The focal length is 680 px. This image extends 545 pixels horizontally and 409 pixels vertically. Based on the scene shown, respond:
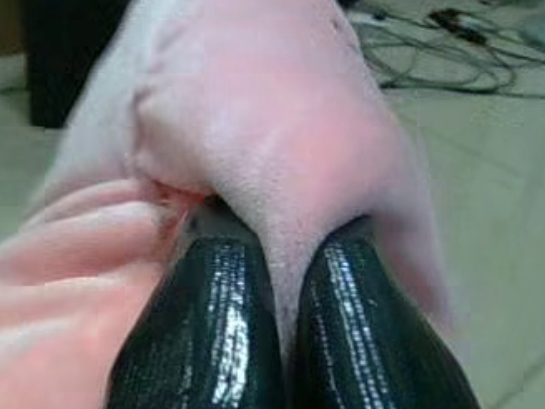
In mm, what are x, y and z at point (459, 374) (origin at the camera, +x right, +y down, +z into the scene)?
(18, 16, 69)

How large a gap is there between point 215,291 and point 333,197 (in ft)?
0.074

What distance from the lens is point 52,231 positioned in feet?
0.384

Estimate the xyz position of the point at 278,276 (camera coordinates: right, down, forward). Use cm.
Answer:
(0.1, 0.8, 7.6)

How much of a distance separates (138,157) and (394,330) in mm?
64

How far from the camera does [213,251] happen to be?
0.238ft

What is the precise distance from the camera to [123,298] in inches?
3.76

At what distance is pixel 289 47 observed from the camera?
121 millimetres

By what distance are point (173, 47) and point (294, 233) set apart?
6.2 centimetres

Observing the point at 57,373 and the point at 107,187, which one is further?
the point at 107,187

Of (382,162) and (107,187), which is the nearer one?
(382,162)

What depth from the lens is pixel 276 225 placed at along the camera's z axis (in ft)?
0.259

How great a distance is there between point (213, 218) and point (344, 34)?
89mm

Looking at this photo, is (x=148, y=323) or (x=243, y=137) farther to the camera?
(x=243, y=137)

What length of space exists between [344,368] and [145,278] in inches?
1.69

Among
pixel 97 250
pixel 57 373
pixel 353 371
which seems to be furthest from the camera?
pixel 97 250

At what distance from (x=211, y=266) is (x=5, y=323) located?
0.049 m

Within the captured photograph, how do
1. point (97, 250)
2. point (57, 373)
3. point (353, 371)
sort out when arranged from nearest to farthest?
point (353, 371) < point (57, 373) < point (97, 250)

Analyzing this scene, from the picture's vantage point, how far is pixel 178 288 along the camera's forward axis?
71 mm

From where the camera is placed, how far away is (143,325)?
0.071 m

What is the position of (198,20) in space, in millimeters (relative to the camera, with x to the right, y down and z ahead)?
(-15, -37, 134)

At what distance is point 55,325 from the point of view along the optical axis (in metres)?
0.095

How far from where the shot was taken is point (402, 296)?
7.3 cm
